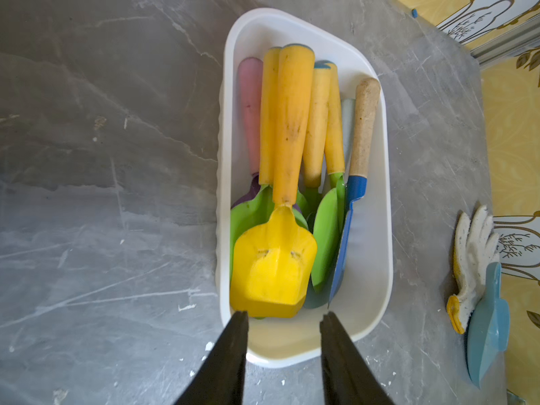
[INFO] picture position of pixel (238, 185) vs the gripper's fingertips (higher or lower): higher
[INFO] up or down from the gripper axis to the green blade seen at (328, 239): down
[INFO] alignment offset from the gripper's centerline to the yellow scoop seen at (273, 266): 0.004 m left, then 0.031 m down
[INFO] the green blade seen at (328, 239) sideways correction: 0.044 m right
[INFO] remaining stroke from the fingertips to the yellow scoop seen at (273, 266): 0.066 m
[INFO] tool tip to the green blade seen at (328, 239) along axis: 0.103 m
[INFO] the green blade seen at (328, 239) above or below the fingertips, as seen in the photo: above
